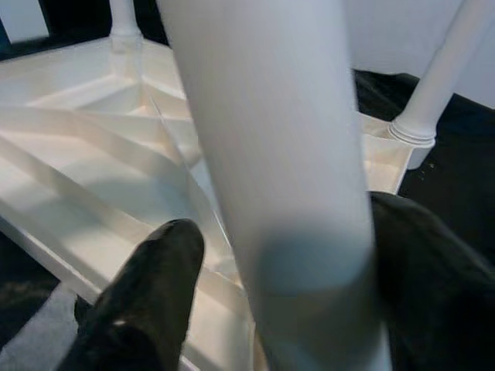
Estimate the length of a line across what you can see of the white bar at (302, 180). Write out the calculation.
Actual size ≈ 3.3 cm
Edges: (217, 193), (363, 171)
Size in the image = √((363 - 217)² + (193 - 171)²) = 148 px
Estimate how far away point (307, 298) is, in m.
0.070
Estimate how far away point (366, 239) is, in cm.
7.1
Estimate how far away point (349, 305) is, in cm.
7.1
